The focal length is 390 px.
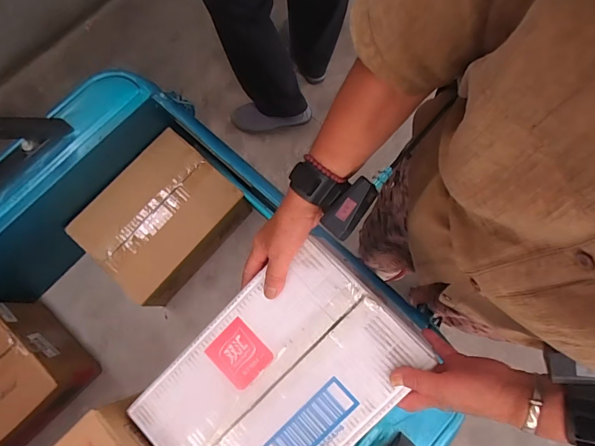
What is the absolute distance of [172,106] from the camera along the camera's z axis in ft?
2.21

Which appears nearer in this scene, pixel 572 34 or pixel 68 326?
pixel 572 34

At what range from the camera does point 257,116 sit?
1230 millimetres

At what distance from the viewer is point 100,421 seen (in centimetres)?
45.4

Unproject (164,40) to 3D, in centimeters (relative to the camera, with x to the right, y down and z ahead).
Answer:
(-44.1, -60.7, 129.6)

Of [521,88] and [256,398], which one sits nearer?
[521,88]

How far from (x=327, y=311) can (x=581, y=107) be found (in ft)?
1.05

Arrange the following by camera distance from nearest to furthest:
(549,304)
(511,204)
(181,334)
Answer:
(511,204), (549,304), (181,334)

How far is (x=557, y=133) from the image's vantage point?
22.1 cm

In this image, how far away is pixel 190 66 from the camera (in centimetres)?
134.4

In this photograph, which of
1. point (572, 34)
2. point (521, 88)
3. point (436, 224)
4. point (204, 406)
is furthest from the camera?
point (204, 406)

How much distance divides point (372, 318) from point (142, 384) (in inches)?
21.97

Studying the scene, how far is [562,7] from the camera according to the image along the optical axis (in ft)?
0.57

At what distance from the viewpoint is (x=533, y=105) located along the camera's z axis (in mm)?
217

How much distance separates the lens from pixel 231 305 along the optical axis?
0.47 meters

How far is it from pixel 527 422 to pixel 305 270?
262mm

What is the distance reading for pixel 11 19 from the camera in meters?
1.21

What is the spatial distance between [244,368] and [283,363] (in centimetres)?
4.9

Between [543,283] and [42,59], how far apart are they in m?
1.57

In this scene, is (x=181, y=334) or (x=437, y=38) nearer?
(x=437, y=38)

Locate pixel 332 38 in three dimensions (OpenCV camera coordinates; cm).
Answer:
(10.7, -57.2, 121.1)

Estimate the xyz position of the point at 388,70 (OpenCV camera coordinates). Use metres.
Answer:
(0.080, -0.133, 0.342)

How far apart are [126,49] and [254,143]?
55.5cm
